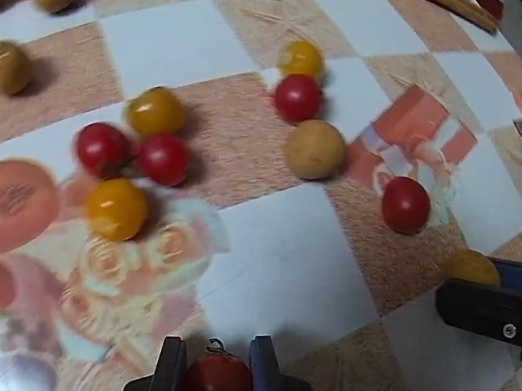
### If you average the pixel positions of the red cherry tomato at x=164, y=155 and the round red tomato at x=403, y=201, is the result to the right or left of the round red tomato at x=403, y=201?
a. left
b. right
a

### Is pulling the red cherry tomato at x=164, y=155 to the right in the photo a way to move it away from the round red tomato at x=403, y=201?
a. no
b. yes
a

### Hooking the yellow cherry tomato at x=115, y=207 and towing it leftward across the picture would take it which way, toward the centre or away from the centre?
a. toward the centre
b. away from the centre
b

